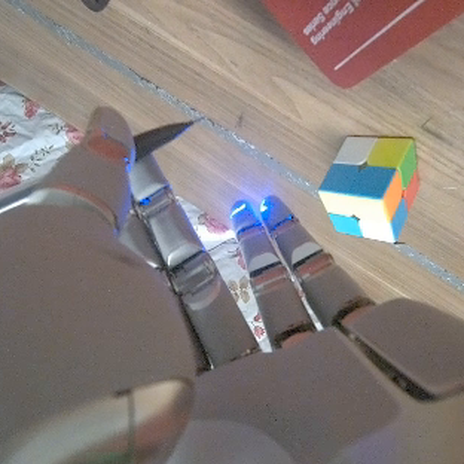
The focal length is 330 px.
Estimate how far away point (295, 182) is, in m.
0.35
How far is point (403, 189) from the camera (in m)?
0.23
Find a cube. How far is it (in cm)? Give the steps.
Location: (371, 188)
Opposite edges: (324, 176), (415, 193)
Apparent span = sqrt((415 - 324)**2 + (193 - 176)**2) = 93 px
Actual span ~ 6.6 cm
Depth = focal length * actual span / apparent span = 330 * 6.6 / 93 = 23.4 cm
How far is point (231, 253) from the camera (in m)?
0.59
